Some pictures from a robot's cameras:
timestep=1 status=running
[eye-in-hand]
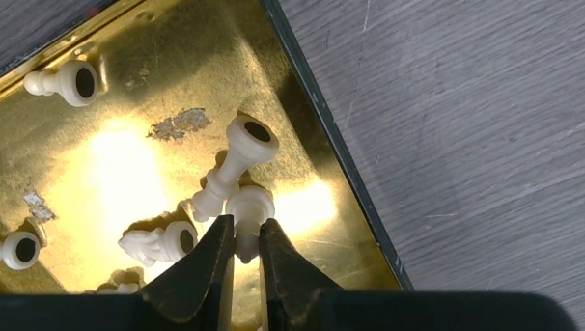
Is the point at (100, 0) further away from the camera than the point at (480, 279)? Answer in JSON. {"answer": false}
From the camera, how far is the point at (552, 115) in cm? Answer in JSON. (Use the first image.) {"answer_cm": 17}
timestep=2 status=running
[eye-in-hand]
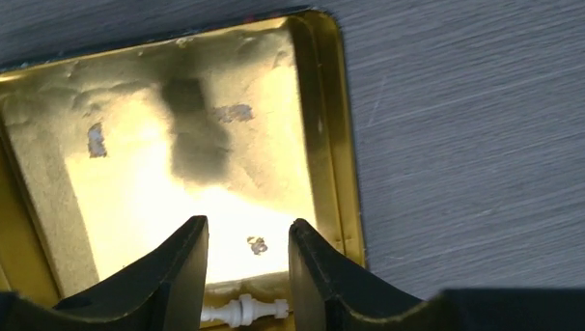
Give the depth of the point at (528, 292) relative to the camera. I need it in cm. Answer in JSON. {"answer_cm": 4}
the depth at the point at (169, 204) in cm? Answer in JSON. {"answer_cm": 23}
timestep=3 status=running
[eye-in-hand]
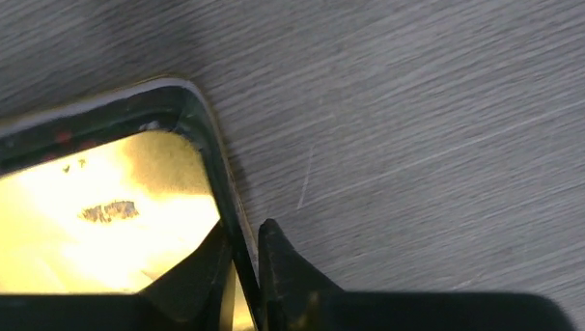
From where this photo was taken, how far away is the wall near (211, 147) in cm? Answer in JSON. {"answer_cm": 15}
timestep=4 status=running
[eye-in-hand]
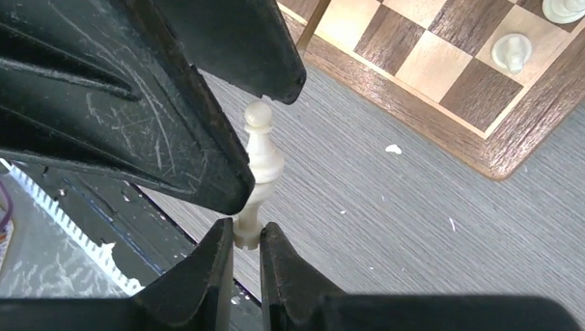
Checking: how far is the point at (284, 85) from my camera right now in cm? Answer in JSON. {"answer_cm": 13}
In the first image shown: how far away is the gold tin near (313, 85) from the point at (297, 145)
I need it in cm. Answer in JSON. {"answer_cm": 2}
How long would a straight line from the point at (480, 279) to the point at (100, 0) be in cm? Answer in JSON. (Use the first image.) {"answer_cm": 19}
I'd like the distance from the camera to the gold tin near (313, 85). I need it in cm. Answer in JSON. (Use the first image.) {"answer_cm": 15}
